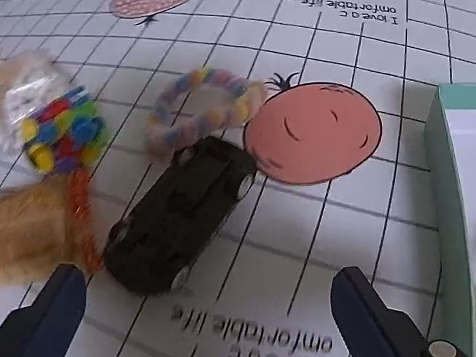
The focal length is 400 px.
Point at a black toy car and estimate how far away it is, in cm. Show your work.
Pixel: (152, 247)
Opposite edges: (125, 287), (226, 142)
Size in pixels = √((226 − 125)² + (287 − 142)²) = 177 px
Physical size ≈ 7.3 cm
Distance = focal length × physical size / size in pixels = 400 × 7.3 / 177 = 16.5 cm
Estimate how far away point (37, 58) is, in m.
0.231
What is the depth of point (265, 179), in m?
0.185
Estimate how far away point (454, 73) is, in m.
0.196
